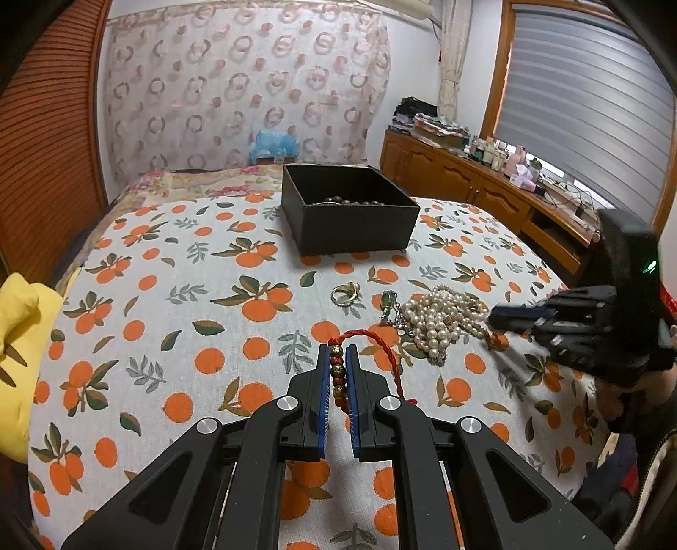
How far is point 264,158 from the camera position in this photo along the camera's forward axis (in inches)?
68.43

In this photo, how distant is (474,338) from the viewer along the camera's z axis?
0.21 meters

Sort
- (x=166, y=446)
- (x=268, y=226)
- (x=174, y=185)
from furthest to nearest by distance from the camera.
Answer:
(x=174, y=185) > (x=268, y=226) > (x=166, y=446)

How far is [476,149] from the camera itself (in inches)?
60.93

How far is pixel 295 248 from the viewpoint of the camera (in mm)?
267

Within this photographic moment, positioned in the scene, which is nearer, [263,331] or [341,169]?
[263,331]

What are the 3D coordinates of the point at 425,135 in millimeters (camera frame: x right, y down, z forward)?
(655, -1142, 1631)

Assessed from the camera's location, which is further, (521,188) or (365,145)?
(365,145)

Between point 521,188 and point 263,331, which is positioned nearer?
point 263,331

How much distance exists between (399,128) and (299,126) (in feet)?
2.82

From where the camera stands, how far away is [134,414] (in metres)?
0.11

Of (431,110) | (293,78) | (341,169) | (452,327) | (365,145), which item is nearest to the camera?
(452,327)

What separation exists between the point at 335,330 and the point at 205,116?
81.69 inches

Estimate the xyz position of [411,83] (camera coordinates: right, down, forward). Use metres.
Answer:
(0.654, -1.828, 1.732)

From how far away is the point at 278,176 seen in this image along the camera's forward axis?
123.3 centimetres

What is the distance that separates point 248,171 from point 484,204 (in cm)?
134.2

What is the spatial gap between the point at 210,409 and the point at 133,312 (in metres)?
0.12

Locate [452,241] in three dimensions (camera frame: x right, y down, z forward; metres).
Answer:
(0.160, -0.066, 0.337)

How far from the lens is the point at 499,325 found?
0.19 metres

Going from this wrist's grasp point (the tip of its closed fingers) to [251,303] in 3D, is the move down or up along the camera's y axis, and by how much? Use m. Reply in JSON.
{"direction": "up", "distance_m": 0.022}

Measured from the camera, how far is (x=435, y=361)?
18.6 centimetres

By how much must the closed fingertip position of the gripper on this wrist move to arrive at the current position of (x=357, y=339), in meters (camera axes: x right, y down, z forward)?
(0.015, 0.004, 0.062)

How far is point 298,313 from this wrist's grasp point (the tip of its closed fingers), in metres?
0.08

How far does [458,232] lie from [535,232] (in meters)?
1.06

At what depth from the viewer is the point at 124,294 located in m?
0.18

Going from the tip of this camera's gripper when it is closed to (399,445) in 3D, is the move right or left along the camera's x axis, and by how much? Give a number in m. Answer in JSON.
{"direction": "right", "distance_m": 0.018}

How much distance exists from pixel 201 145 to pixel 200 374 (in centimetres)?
209.0
